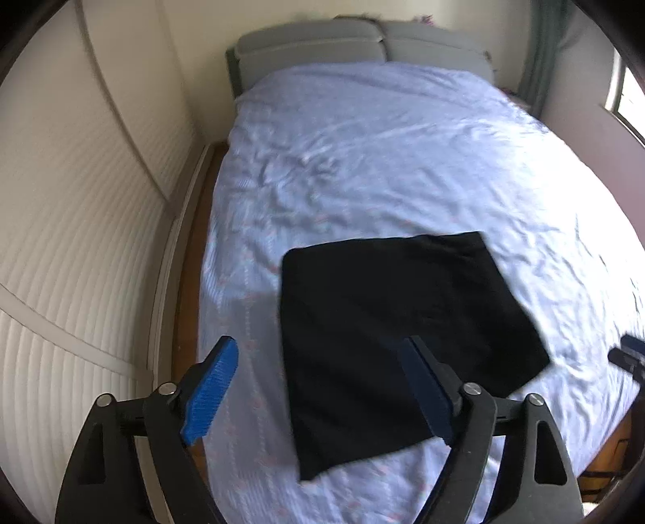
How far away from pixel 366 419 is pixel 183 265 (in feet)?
3.907

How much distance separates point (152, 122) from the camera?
0.889 meters

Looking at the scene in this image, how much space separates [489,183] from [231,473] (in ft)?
2.555

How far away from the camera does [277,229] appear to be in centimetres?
46.0

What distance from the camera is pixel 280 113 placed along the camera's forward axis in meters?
0.795

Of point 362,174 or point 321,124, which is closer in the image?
point 362,174

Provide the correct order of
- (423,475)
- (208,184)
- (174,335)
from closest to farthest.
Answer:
(423,475), (174,335), (208,184)

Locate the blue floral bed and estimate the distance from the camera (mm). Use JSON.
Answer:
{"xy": [383, 161], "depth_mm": 546}

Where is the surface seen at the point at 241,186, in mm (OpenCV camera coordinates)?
(-192, -213, 566)

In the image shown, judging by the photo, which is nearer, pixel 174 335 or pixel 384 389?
pixel 384 389

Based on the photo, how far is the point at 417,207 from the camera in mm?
454

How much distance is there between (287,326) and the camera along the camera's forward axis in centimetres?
29.1

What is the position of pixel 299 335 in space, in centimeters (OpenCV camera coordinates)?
(-2.3, 7.2, 28.1)

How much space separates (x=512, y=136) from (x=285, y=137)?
0.861m

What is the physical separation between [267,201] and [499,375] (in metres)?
0.514

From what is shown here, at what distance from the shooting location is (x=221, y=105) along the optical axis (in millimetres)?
1385

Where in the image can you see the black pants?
[403,335]

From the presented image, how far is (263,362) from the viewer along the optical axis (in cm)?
33.3

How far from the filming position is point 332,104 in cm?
78.2
